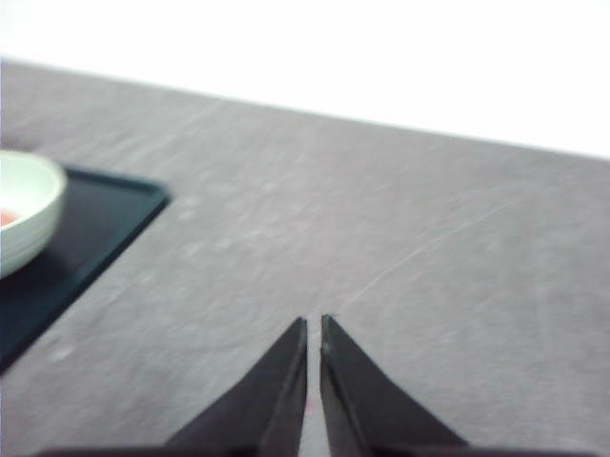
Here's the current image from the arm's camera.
Operator: The bowl at 24,204 nearer to the lens than the spot at 172,58? Answer yes or no.
Robot: Yes.
Operator: Say the depth of the spot at 142,417.
Robot: Its depth is about 232 mm.
Operator: How far would I have to move to get from the spot at 29,268 to the bowl at 24,204 in a straight line?
Robot: Best guess: 55 mm.
Operator: Is the camera closer to the spot at 29,268 than to the spot at 459,227? Answer yes or no.
Robot: Yes.
Operator: Quick one: how much further out is the spot at 505,83 than the spot at 300,175?
Robot: The spot at 505,83 is 128 mm farther back.
